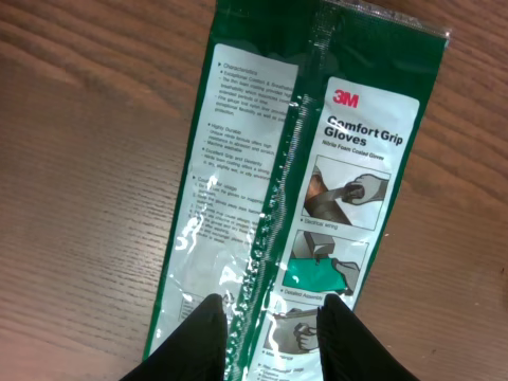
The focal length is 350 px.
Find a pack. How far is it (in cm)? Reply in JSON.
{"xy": [319, 74], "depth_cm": 20.3}
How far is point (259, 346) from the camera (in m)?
0.231
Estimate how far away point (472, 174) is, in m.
0.238
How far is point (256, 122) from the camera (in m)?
0.204
